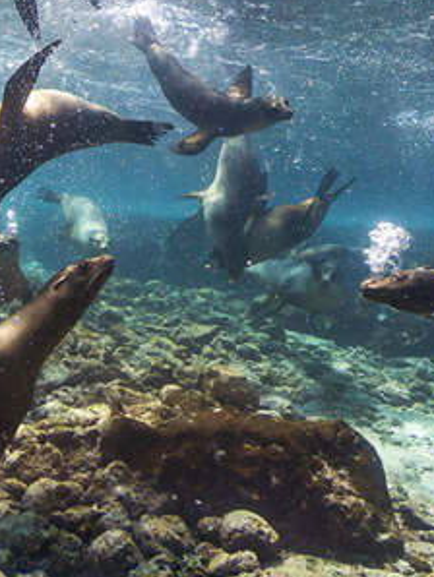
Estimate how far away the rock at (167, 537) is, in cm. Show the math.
Edge pixels: (134, 534), (192, 535)
Actual span ≈ 34.1 cm
Span in the image = √((192 − 134)² + (535 − 534)²) = 58 px
Focal length ≈ 540 px
Distance = focal length × actual span / span in the image = 540 × 34.1 / 58 = 317.5 cm
